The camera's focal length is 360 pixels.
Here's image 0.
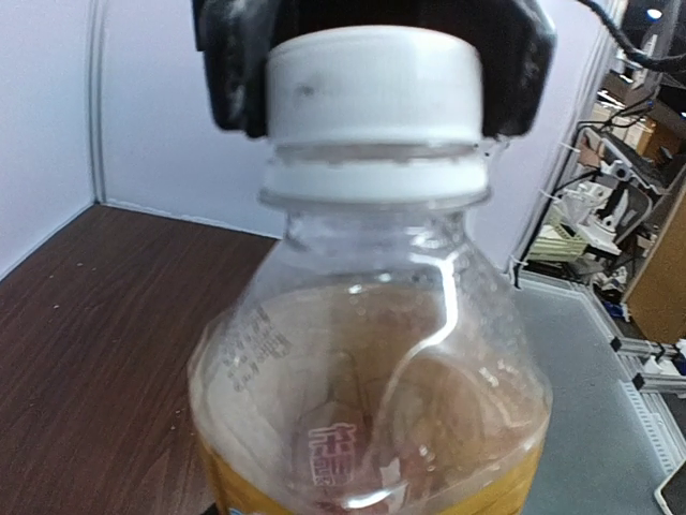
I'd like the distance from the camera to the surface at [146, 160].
69.0 cm
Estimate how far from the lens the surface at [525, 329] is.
64.3 cm
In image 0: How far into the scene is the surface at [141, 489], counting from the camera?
27.4 cm
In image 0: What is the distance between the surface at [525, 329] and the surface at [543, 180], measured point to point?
31.4 cm
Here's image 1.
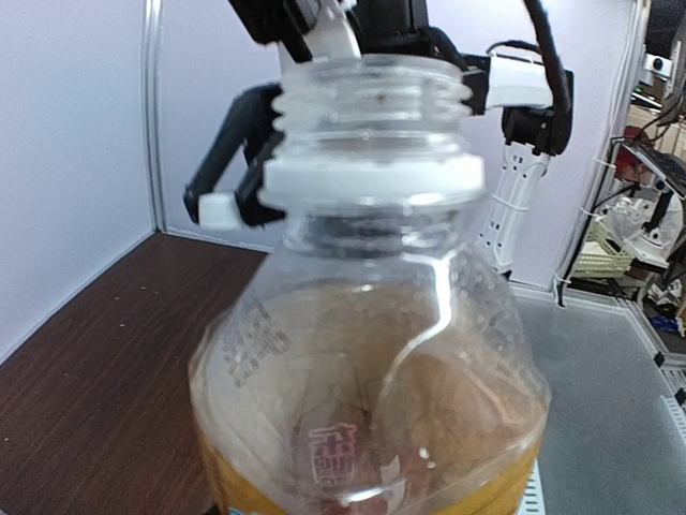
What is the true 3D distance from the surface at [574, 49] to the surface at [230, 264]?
83.1 cm
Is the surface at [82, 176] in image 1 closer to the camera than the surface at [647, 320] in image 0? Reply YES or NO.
YES
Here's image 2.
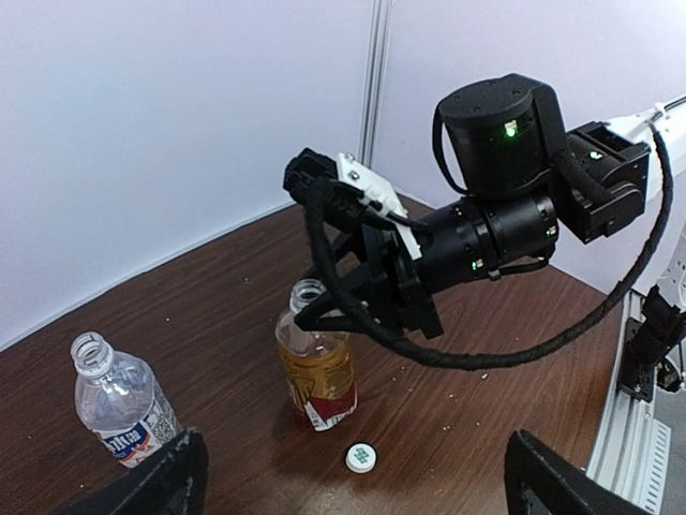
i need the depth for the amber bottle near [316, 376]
30.7 cm
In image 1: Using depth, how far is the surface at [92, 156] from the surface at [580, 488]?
101.1 cm
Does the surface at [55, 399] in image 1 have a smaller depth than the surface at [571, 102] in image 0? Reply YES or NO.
YES
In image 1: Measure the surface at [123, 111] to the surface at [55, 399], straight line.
60.5 cm
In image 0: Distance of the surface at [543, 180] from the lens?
67.8 cm
